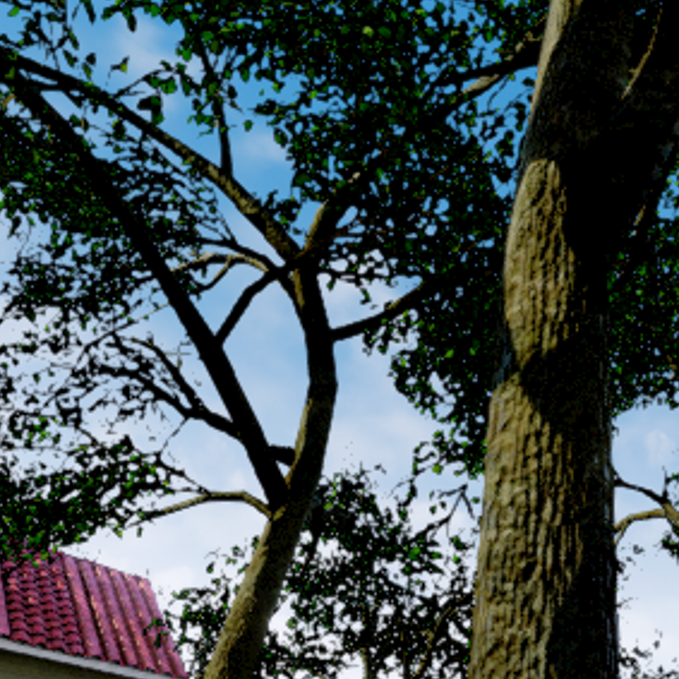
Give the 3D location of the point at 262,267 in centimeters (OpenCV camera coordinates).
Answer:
(-152, -158, 1822)

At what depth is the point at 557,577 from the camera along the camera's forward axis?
375 cm

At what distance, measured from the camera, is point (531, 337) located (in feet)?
14.6

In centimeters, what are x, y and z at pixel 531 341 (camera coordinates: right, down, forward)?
(116, 2, 444)

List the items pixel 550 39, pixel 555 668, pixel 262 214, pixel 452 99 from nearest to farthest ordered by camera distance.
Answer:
1. pixel 555 668
2. pixel 550 39
3. pixel 452 99
4. pixel 262 214

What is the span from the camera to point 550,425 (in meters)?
4.14

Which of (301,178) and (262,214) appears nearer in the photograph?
(301,178)

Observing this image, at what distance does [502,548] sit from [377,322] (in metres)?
11.1

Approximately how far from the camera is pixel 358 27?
10.7m

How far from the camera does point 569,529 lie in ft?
12.6

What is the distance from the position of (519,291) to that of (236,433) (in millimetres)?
9983

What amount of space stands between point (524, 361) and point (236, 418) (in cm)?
895

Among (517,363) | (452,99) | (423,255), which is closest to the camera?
(517,363)

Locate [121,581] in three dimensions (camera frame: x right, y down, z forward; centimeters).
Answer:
(-697, 823, 2770)

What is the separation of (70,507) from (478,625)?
13.2 meters

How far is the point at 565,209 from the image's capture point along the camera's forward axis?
4803 millimetres

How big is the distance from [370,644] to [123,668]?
21.0 m

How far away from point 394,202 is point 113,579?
2129cm

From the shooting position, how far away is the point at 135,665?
2364 centimetres

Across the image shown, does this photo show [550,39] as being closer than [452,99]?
Yes

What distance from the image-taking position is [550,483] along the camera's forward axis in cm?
399

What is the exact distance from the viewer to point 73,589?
25687mm

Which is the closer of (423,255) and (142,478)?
(423,255)
